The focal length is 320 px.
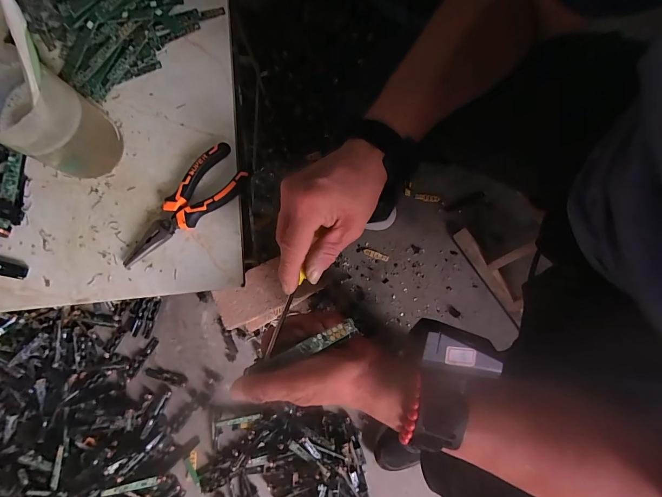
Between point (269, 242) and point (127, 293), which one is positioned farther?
point (269, 242)

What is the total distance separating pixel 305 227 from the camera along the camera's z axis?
247mm

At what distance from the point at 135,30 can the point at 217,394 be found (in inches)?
26.17

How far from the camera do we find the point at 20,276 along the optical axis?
330mm

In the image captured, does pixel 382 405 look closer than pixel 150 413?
Yes

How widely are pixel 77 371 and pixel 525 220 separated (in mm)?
1050

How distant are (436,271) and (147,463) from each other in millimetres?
734

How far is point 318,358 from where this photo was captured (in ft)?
0.82

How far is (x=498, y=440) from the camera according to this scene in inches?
9.20

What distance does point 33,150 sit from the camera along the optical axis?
0.928 feet

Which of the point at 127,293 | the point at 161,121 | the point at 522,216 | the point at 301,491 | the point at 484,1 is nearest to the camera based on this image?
the point at 484,1

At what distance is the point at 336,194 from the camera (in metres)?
0.25

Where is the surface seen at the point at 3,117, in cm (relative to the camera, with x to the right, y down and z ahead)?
(-29.4, -11.7, 29.1)

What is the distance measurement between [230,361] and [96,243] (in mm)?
464

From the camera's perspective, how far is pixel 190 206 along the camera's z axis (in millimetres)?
332

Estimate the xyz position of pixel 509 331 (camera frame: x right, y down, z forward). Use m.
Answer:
(0.380, 0.176, 0.691)

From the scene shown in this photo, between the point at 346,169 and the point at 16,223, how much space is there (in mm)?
347

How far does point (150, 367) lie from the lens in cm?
72.4

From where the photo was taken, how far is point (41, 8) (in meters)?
0.37

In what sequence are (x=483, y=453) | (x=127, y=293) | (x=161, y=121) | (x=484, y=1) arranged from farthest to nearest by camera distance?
1. (x=161, y=121)
2. (x=127, y=293)
3. (x=484, y=1)
4. (x=483, y=453)

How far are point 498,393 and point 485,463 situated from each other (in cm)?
5.4

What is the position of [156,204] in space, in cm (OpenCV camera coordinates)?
(-18.7, -4.7, 34.6)

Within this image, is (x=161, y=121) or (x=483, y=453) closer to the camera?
(x=483, y=453)
